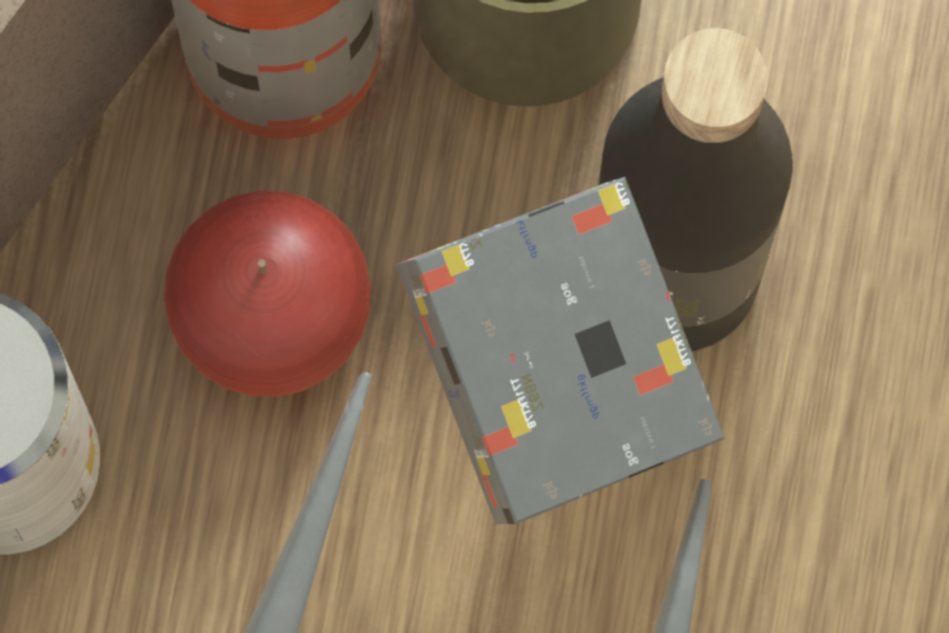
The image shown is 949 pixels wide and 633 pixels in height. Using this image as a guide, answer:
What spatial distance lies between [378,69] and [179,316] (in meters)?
0.129

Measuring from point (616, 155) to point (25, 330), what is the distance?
0.194m

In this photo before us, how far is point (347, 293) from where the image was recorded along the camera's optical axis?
132.9 centimetres

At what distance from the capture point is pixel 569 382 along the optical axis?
3.789ft

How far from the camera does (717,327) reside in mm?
1355

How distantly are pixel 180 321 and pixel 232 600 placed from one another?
10.0 centimetres

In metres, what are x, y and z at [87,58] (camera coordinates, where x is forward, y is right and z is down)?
(1.336, -0.130, -0.086)

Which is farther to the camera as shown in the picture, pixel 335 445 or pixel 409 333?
pixel 409 333

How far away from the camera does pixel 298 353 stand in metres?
1.325

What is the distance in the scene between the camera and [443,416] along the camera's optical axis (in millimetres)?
1374

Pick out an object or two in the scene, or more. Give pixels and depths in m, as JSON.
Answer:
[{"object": "bottle", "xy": [705, 177], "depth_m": 1.209}]

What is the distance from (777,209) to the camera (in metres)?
1.247

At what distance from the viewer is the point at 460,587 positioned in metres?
1.360

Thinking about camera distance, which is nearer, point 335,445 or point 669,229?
point 335,445

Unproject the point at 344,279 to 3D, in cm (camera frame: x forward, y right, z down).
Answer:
(132.9, -4.3, -1.2)

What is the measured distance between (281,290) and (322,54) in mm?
79

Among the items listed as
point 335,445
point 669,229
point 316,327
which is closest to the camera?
point 335,445

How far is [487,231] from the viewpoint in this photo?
1152 millimetres
